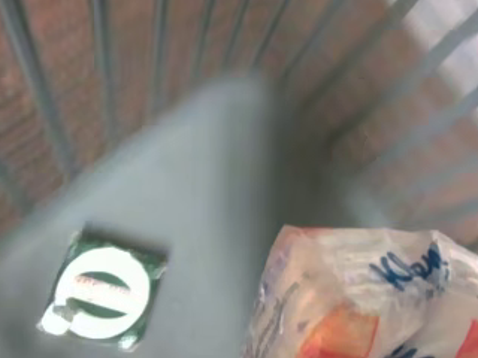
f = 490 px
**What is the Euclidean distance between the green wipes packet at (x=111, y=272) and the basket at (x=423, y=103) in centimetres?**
23.8 cm.

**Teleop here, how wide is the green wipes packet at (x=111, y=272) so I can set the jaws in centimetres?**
6.2 cm.

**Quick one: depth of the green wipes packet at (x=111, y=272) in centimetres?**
32.4 cm.

